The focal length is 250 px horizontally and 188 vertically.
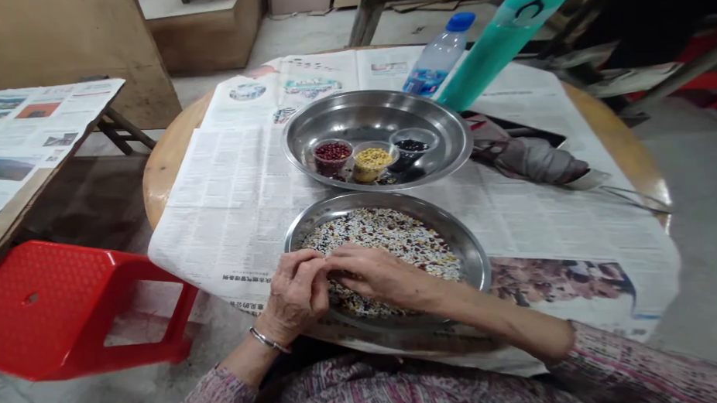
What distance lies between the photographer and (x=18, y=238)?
43.7 cm

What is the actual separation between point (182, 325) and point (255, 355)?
0.566 metres

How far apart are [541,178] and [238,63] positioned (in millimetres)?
1891

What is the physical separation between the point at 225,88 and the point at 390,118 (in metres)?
0.437

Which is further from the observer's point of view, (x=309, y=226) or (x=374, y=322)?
(x=309, y=226)

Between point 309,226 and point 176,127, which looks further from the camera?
point 176,127

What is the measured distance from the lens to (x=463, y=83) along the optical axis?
0.551 m

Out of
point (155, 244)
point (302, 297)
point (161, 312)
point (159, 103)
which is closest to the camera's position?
point (302, 297)

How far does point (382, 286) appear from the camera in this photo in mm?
291

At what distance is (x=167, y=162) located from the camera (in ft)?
1.409

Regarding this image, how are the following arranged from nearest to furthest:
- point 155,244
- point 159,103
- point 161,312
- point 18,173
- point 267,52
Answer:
point 155,244
point 18,173
point 161,312
point 159,103
point 267,52

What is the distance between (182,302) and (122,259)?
1.029 ft

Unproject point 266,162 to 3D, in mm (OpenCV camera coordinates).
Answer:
(-169, -103, 461)

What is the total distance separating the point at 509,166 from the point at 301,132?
338mm

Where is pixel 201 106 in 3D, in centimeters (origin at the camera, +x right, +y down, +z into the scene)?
(-37.3, -32.6, 54.3)

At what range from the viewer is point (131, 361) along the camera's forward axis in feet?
1.269

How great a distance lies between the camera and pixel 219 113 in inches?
20.69

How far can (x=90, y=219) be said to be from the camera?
78.7 centimetres

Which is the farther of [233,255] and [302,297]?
[233,255]

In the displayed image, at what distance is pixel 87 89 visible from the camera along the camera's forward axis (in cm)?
60.1

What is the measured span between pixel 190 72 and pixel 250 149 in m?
1.642

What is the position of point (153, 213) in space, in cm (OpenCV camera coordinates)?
(-35.9, 2.6, 35.7)

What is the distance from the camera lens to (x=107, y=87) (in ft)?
2.041
